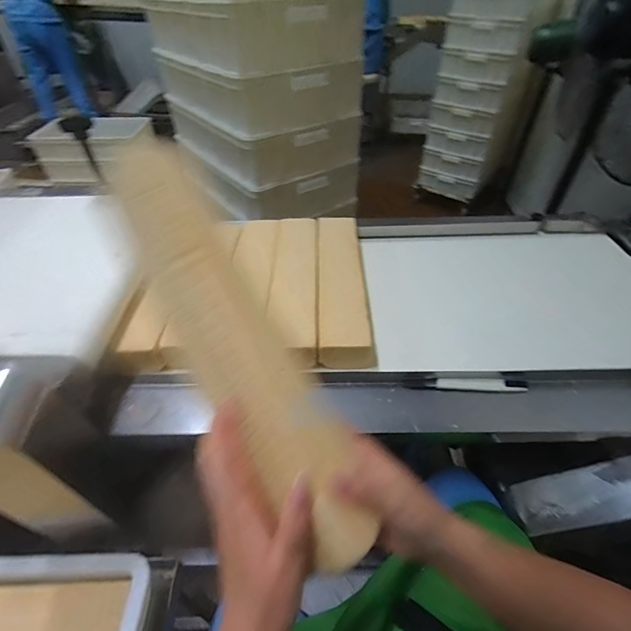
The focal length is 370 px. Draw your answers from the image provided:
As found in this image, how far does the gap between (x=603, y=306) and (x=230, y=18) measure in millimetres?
1117

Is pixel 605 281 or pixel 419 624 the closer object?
pixel 419 624

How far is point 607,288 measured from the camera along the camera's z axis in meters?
0.883

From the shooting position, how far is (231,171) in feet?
3.712

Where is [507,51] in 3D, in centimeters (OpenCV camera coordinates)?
(88.4, -121.8, 172.9)

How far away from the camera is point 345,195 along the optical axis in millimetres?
1282

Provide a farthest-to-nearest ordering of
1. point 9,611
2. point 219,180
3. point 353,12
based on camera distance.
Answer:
point 219,180
point 353,12
point 9,611

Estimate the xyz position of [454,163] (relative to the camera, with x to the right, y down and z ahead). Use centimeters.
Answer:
(89.3, -97.9, 240.9)

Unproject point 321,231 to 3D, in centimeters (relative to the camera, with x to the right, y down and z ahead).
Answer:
(1.1, -16.7, 74.9)

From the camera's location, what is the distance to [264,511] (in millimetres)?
254

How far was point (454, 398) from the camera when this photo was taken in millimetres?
528

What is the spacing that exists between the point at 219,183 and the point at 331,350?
888 millimetres

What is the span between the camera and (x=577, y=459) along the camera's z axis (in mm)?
548

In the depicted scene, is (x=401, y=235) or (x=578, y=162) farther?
(x=578, y=162)

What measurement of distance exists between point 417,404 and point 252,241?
0.431 m

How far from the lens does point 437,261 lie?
3.054 feet

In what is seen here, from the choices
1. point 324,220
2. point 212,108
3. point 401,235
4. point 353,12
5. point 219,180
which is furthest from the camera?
point 219,180

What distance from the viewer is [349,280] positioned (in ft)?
2.065

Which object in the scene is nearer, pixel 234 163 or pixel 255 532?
pixel 255 532

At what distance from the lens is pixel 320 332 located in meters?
0.553

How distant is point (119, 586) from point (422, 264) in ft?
2.786

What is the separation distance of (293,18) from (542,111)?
1.313 meters

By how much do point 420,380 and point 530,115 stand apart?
1.773 m
